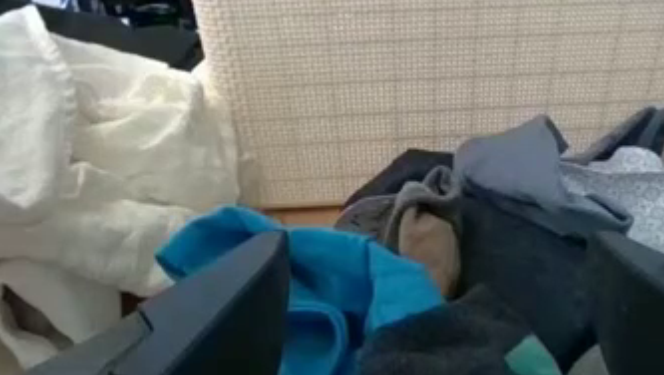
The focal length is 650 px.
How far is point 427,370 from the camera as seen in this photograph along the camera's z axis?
199mm

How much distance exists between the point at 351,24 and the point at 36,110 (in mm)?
188

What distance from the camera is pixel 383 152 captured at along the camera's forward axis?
17.78 inches

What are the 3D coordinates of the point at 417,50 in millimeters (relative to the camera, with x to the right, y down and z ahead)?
(56, -89, 413)

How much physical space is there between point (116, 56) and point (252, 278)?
37.1 centimetres

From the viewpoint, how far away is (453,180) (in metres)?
0.309

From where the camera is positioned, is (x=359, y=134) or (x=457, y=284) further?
(x=359, y=134)

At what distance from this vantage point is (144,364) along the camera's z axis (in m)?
0.066

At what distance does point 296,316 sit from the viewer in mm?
268

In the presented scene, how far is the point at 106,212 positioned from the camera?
338mm

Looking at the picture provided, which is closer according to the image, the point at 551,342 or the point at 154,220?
the point at 551,342

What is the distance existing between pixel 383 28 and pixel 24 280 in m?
0.245

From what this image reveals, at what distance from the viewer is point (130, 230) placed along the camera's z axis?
0.341 m

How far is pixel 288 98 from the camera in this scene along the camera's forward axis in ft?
1.430

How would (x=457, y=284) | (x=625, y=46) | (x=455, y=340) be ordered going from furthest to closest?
(x=625, y=46)
(x=457, y=284)
(x=455, y=340)

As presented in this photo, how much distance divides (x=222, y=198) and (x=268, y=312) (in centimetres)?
30.6

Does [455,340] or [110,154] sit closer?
[455,340]

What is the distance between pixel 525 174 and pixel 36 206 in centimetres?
22.1

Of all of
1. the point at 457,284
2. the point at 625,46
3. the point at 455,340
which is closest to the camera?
the point at 455,340

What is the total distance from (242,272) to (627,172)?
25.4 centimetres

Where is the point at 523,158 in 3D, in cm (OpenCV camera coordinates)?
(9.1, -1.4, 30.0)

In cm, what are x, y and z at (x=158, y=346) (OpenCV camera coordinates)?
(-1.8, 1.6, 7.0)

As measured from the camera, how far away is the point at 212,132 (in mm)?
397
